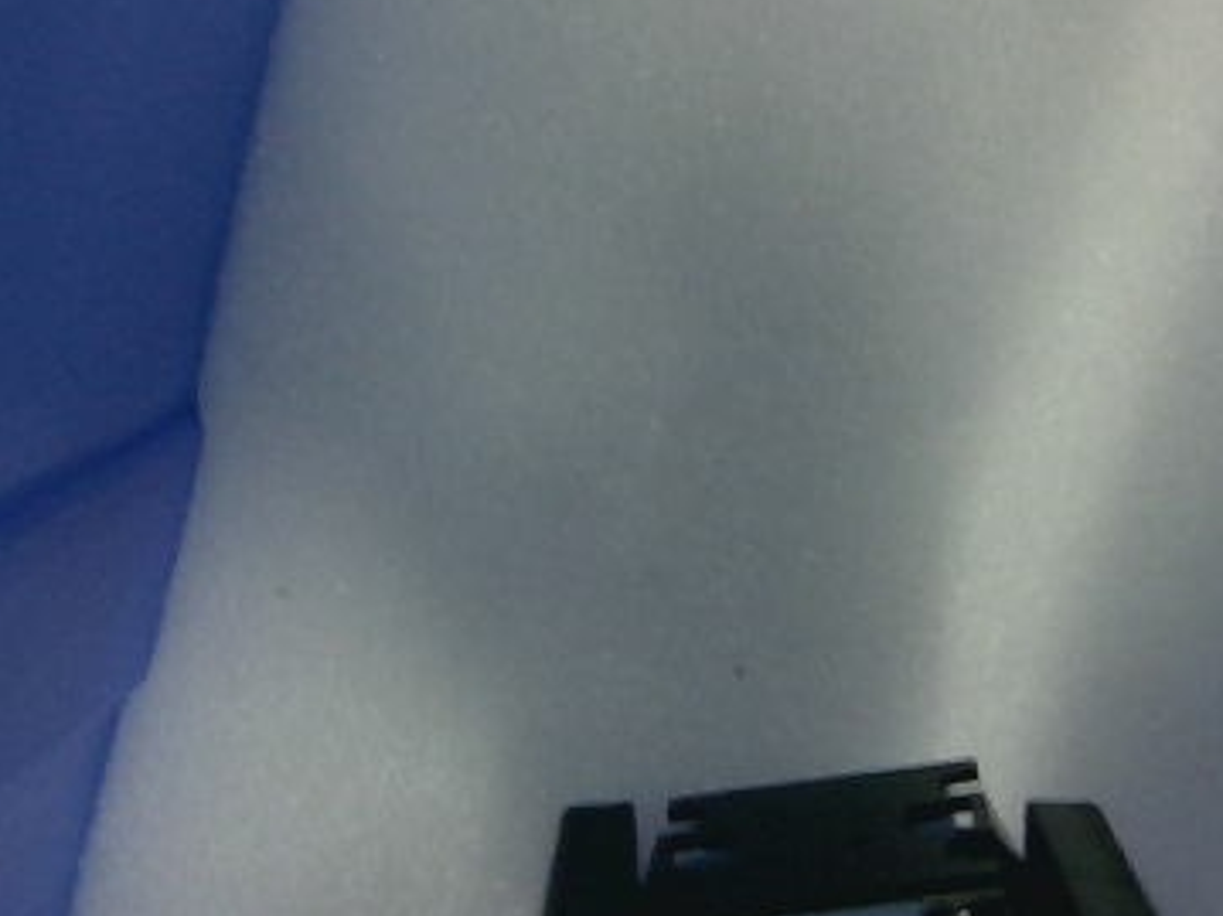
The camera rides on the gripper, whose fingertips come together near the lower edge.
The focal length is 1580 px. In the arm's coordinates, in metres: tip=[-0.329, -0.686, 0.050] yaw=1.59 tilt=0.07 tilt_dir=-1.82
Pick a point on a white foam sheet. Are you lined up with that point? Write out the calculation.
White foam sheet: pixel (1027, 154)
Going straight down, the gripper lands at: (828, 897)
Gap right in the image ≈ 0.022 m
Gap up in the image ≈ 0.074 m
Image right, in the arm's axes = (cos(yaw), sin(yaw)) = (cos(1.59), sin(1.59)) = (-0.019, 1.000)
Image up, in the arm's axes = (-sin(yaw), cos(yaw)) = (-1.000, -0.019)
Move = gap right × image right + gap up × image up = 0.022 × (-0.019, 1.000) + 0.074 × (-1.000, -0.019) = (-0.074, 0.021) m
New position = tip + move = (-0.329, -0.686) + (-0.074, 0.021) = (-0.403, -0.665) m
Length of the move = √((-0.074)² + 0.021²) = 0.077 m
Lined up (within 0.02 m)? 0.077 ≥ 0.02, so no
